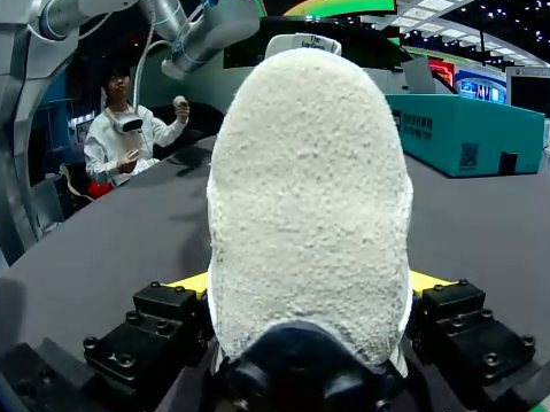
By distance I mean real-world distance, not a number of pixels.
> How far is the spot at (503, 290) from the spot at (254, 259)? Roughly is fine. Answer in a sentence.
The straight-line distance between the spot at (503, 290) and the spot at (254, 259) is 7 inches.
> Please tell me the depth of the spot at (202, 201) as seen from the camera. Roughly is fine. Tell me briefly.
The camera depth at the spot at (202, 201) is 13 inches.
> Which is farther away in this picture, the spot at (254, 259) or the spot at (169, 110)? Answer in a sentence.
Ranking the spot at (254, 259) and the spot at (169, 110) by depth, the farther comes out as the spot at (169, 110).
